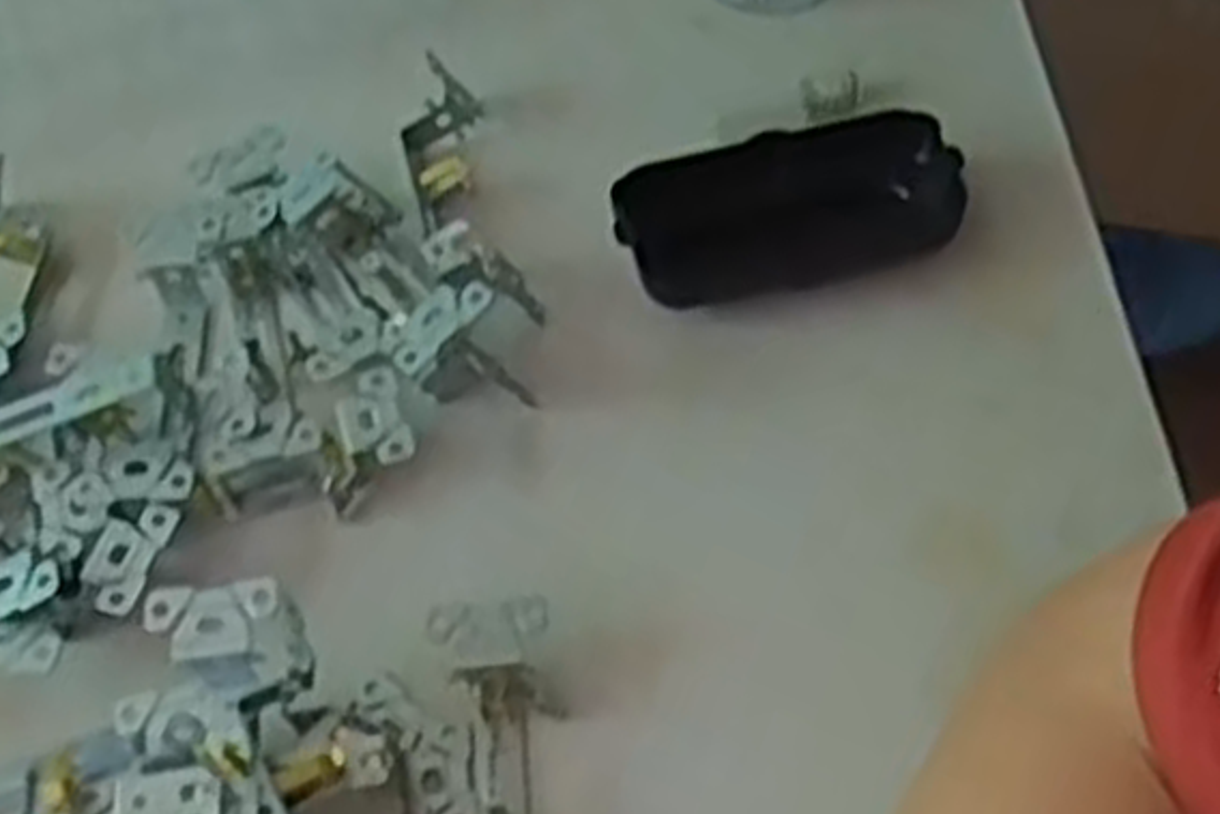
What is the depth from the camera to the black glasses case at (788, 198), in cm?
51.5
